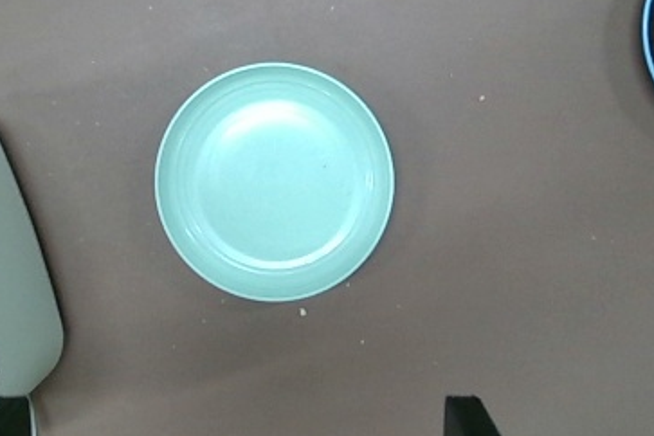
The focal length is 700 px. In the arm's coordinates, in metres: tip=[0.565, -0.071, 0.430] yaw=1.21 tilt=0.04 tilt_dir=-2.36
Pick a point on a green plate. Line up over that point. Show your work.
Green plate: pixel (272, 166)
Going straight down, the gripper lands at: (294, 183)
Offset right in the image ≈ -0.017 m
Offset up in the image ≈ 0.015 m
Image right, in the arm's axes = (cos(yaw), sin(yaw)) = (cos(1.21), sin(1.21)) = (0.353, 0.936)
Image up, in the arm's axes = (-sin(yaw), cos(yaw)) = (-0.936, 0.353)
Move = offset right * image right + offset up * image up = -0.017 * (0.353, 0.936) + 0.015 * (-0.936, 0.353) = (-0.020, -0.011) m
Goal = tip + move = (0.565, -0.071) + (-0.020, -0.011) = (0.545, -0.082) m
Distance to move = sqrt((-0.020)^2 + (-0.011)^2) = 0.023 m
Lined up before the move (within 0.02 m)? 0.023 >= 0.02, so no
